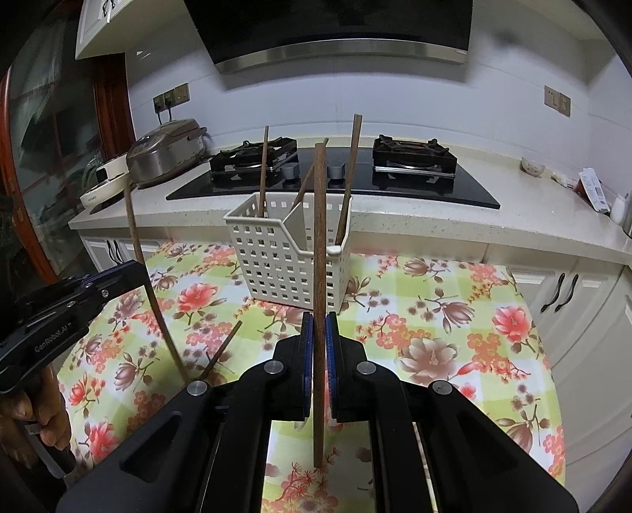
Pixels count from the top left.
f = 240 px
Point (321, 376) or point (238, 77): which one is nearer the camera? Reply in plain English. Point (321, 376) is closest.
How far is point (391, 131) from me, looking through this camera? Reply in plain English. It's 79.8 cm away.
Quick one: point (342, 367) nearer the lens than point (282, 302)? Yep.
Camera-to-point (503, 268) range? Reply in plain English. Looks like 38.3 cm.
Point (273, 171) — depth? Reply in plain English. The camera is 60.9 cm from point (273, 171).
